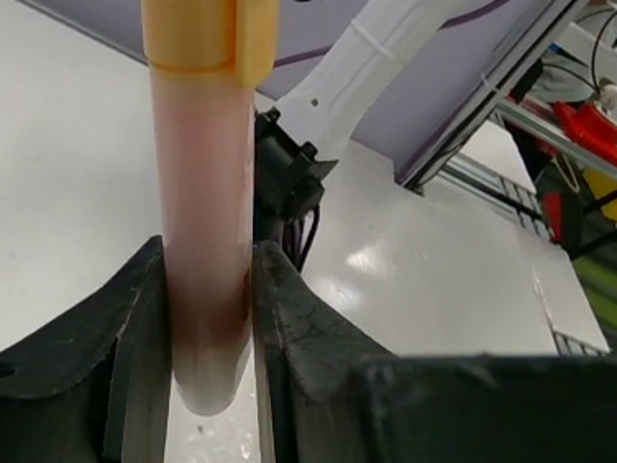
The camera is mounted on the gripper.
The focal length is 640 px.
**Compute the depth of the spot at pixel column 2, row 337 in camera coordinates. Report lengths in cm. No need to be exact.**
Roughly 45 centimeters.

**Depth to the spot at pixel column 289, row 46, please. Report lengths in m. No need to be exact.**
0.85 meters.

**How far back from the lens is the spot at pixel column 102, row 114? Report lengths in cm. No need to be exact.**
It's 68 centimeters away.

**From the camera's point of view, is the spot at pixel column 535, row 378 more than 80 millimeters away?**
no

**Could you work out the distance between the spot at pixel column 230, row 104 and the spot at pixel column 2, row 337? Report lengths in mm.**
422 millimeters or so.

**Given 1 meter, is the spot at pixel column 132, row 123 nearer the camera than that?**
yes

